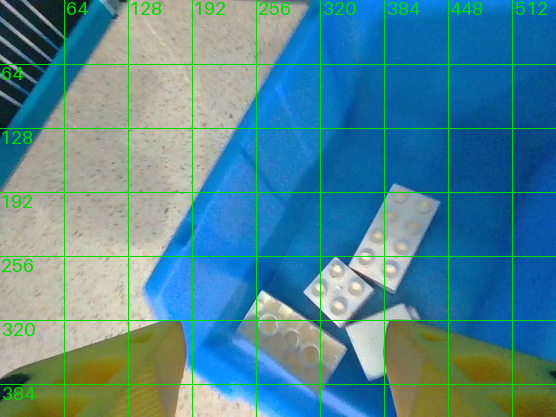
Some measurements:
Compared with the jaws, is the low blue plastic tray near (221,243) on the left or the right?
left
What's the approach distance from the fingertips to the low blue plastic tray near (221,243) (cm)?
8.5 centimeters
